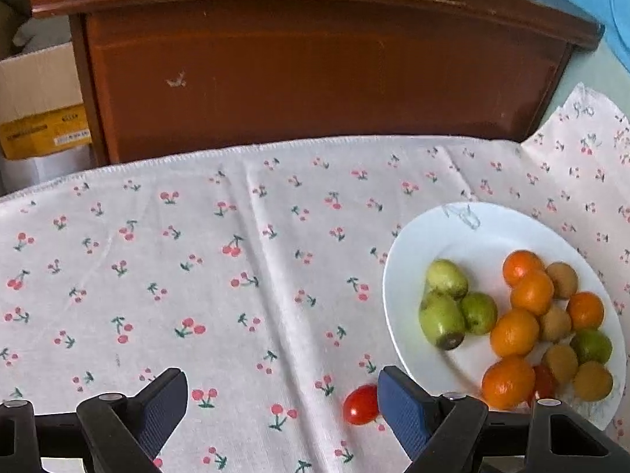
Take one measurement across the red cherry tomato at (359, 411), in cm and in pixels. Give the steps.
Actual size ≈ 2.1 cm
Endpoints: (358, 387), (361, 425)
Apparent size = √((361 - 358)² + (425 - 387)²) = 38 px
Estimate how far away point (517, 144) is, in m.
0.400
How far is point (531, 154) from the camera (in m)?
0.401
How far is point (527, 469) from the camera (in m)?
0.064
